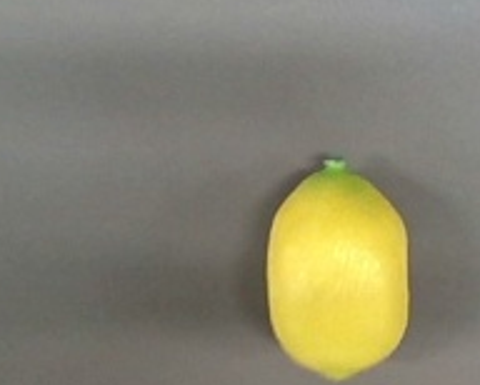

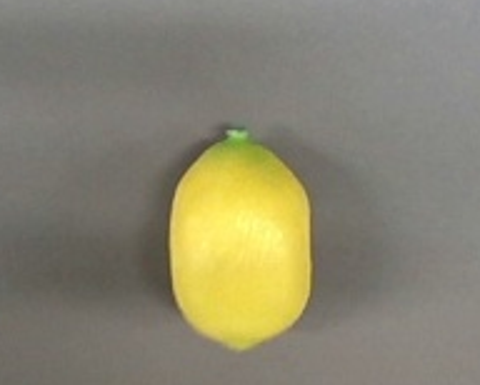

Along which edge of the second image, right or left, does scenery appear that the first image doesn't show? Right.
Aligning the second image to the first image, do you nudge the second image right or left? Right.
